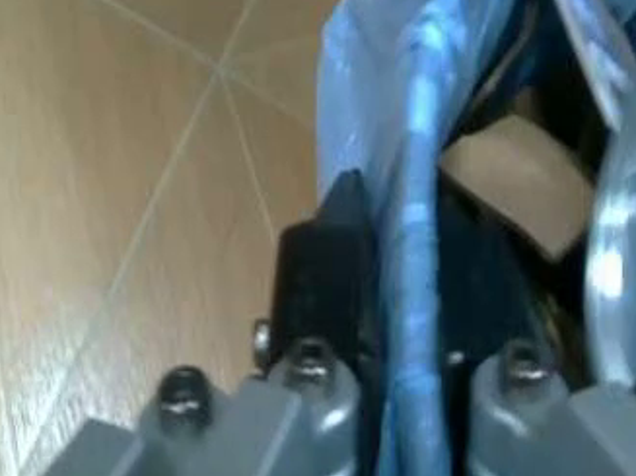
In camera coordinates, the surface at x=34, y=183 has a depth of 33.3 centimetres.
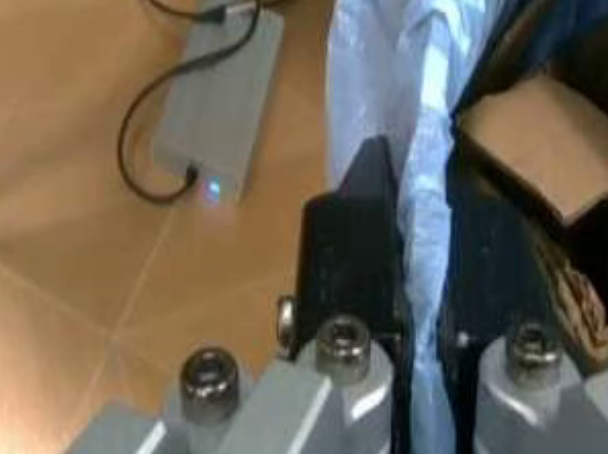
In camera coordinates, the surface at x=150, y=29 has a depth of 104.0 centimetres.
